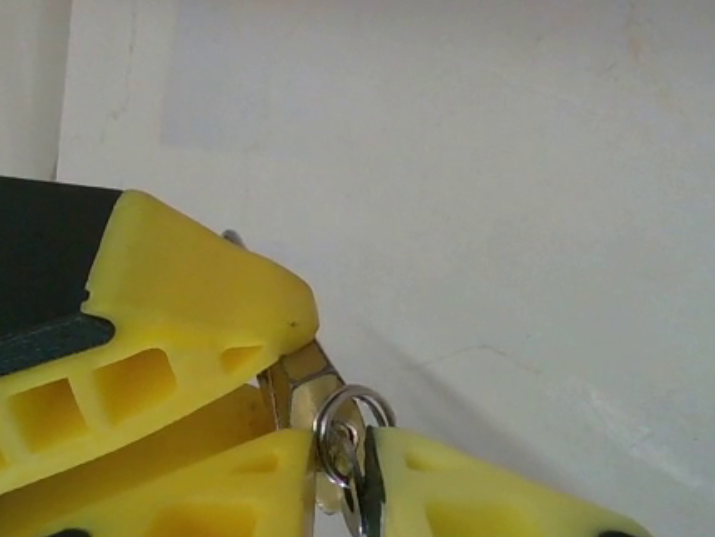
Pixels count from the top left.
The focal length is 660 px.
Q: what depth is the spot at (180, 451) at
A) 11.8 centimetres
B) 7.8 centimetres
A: A
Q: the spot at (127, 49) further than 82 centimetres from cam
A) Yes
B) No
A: B
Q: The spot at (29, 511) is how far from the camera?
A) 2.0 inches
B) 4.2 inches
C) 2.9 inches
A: B
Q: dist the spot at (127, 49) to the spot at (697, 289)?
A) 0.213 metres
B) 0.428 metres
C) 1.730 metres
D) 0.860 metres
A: B
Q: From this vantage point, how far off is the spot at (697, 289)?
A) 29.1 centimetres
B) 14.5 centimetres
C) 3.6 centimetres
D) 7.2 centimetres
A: B
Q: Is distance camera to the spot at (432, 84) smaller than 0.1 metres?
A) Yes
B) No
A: B
